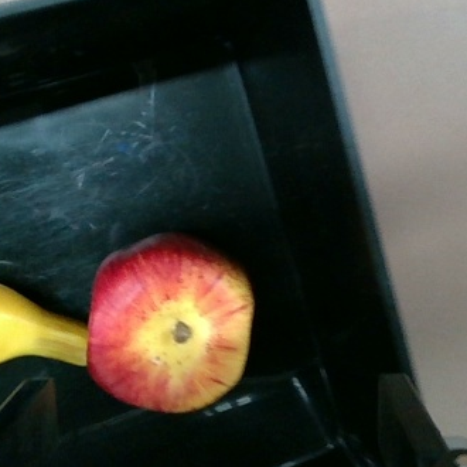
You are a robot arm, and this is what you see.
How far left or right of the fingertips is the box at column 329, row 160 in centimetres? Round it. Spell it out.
four centimetres to the right
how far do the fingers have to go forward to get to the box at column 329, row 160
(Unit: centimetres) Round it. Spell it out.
three centimetres
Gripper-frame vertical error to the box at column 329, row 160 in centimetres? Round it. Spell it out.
seven centimetres up
